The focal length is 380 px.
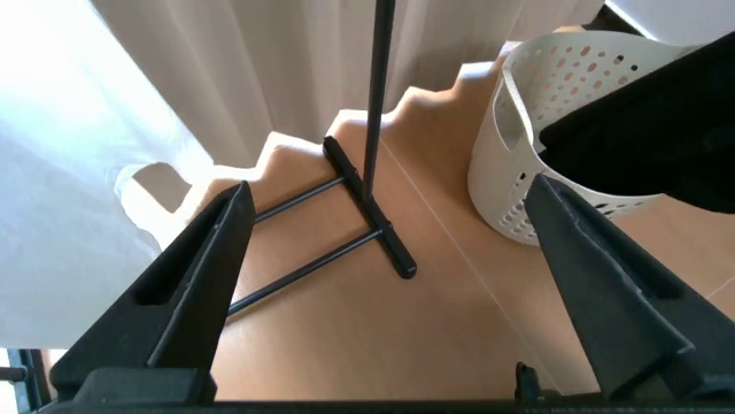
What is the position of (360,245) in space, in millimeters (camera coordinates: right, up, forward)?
(-10, -87, 877)

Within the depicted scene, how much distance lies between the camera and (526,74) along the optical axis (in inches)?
32.38

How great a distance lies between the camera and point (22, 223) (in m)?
0.29

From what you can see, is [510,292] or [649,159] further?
[510,292]

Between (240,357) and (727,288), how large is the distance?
1.13 meters

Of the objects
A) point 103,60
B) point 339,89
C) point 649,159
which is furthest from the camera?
point 339,89

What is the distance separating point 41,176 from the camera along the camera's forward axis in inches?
13.11

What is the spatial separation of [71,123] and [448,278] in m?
0.73

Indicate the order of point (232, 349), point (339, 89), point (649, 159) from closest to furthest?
point (649, 159) → point (232, 349) → point (339, 89)

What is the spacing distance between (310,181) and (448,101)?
1.546ft

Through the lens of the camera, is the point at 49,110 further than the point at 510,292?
No

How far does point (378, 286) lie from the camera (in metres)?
0.85

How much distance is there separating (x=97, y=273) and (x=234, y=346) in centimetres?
47.4

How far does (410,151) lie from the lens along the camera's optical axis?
1.01m

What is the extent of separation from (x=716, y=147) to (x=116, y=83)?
2.463ft

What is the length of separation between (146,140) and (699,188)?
79.0cm

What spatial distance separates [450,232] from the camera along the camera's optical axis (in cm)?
91.1

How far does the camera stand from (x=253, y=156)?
0.90 m

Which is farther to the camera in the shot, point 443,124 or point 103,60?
point 443,124

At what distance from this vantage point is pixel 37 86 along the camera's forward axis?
350mm

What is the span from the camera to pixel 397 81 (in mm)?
936

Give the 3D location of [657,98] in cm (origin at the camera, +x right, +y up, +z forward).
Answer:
(42.8, 16.0, 53.7)

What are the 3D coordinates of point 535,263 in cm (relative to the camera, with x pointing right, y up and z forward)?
(40.6, -13.2, 88.1)
